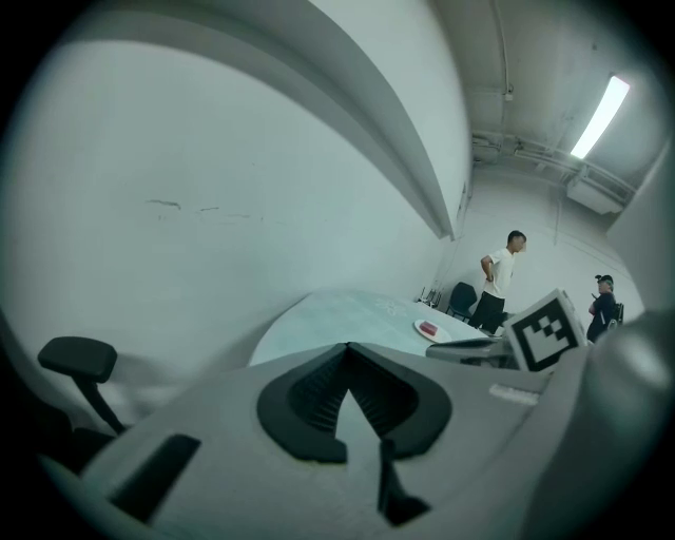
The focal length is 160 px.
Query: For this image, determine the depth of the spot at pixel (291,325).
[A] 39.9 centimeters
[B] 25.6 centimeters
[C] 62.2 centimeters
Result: A
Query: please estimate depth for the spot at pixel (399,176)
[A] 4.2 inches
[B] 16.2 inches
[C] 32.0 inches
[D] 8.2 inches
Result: C
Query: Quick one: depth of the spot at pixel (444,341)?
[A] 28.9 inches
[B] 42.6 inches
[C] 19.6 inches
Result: C
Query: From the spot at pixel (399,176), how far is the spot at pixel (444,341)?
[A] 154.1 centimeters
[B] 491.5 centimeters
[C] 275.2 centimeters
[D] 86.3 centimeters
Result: D
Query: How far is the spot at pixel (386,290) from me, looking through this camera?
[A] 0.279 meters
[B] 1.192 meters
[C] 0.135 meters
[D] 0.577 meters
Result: B
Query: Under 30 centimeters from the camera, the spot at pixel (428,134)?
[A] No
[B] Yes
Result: A
